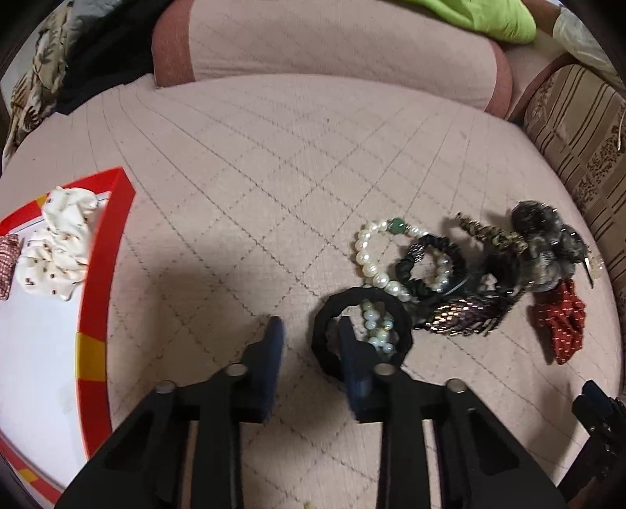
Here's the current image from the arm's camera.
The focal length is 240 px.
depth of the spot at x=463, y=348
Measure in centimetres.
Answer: 13.0 cm.
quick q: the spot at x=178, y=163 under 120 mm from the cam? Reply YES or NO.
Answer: NO
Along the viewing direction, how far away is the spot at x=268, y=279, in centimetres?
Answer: The camera is 13.9 cm from the spot at x=268, y=279.
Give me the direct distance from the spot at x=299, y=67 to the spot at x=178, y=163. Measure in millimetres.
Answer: Best guess: 299 mm.
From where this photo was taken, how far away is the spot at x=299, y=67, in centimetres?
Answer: Maybe 31.4 cm.
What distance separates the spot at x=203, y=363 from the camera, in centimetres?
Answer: I'd estimate 11.2 cm.
